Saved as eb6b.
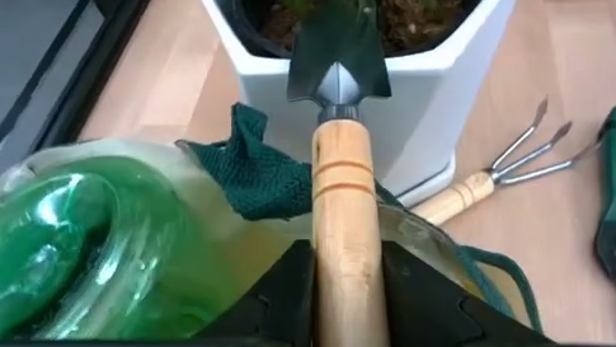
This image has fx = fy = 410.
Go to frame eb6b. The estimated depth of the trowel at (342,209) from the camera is ten centimetres.
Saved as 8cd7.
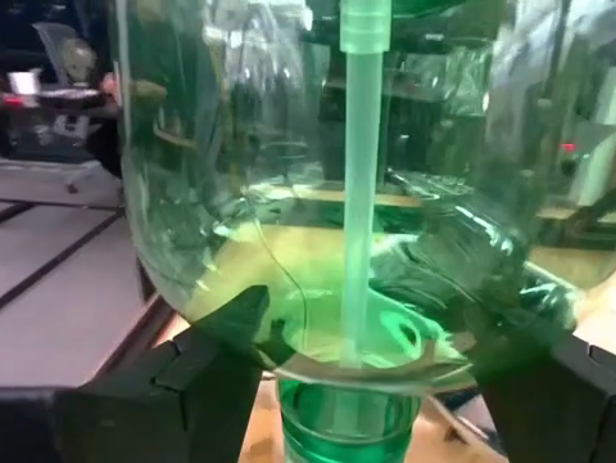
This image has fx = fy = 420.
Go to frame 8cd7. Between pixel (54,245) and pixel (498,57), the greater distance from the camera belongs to pixel (54,245).
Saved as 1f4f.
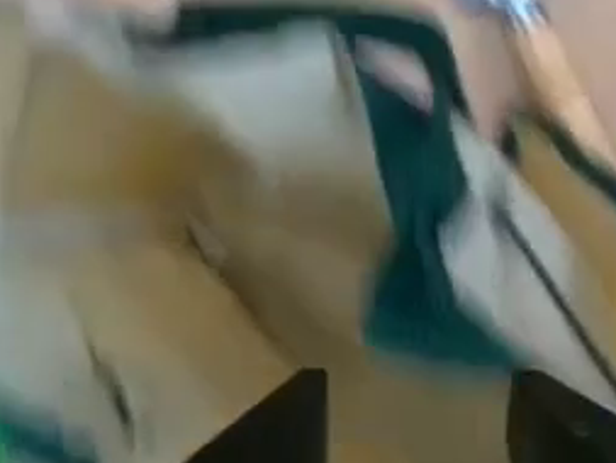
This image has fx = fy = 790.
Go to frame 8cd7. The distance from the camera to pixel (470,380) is eight centimetres.
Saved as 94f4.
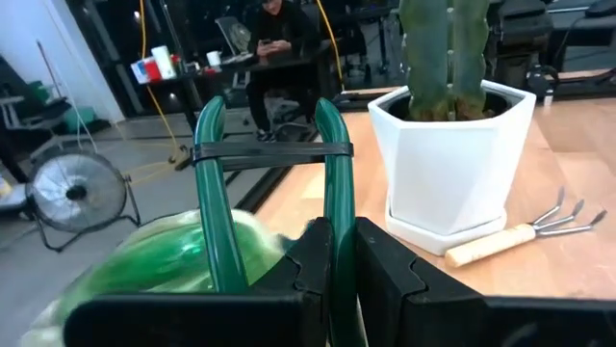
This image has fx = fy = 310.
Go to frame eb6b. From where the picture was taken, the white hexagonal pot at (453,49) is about fifteen centimetres away.
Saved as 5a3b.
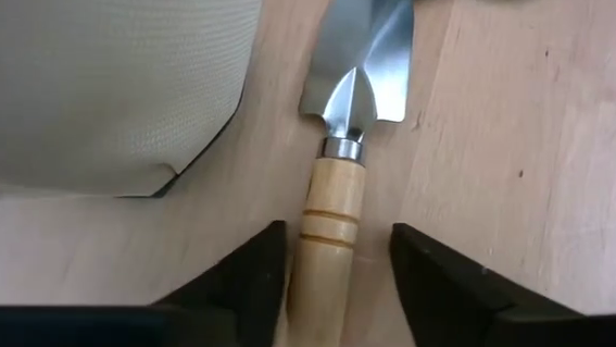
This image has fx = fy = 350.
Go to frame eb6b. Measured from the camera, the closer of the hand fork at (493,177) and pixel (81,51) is the hand fork at (493,177).
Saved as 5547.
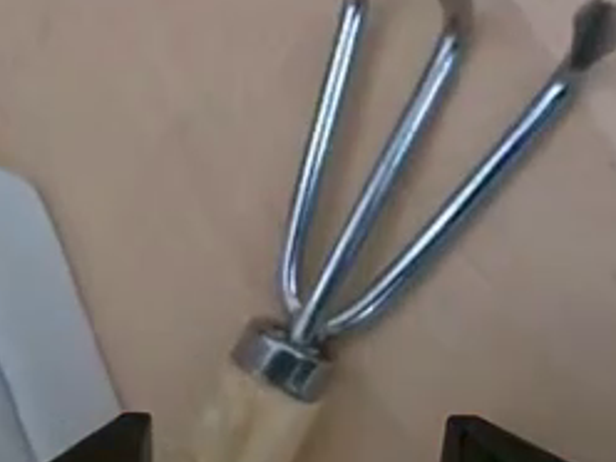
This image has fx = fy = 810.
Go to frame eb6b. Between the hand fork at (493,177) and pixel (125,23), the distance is thirty-seven centimetres.
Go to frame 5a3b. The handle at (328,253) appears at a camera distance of ten centimetres.
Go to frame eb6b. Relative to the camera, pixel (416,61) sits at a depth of fifteen centimetres.
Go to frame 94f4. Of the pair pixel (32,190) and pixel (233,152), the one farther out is pixel (32,190).
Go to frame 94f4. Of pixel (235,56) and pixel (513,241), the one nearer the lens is pixel (513,241).
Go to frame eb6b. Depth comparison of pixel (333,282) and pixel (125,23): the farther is pixel (125,23).
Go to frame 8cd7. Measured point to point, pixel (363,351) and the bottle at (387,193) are three centimetres apart.
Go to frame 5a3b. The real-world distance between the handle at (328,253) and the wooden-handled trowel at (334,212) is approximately one centimetre.
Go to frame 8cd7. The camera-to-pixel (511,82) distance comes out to six centimetres.
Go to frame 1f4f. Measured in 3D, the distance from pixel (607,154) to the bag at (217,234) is fourteen centimetres.
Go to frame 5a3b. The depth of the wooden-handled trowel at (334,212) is ten centimetres.
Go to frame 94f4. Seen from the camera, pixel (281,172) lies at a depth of fifty-one centimetres.
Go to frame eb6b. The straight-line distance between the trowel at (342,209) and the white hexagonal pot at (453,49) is nine centimetres.
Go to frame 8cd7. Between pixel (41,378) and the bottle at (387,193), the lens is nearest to the bottle at (387,193).
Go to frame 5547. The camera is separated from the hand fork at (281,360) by twelve centimetres.
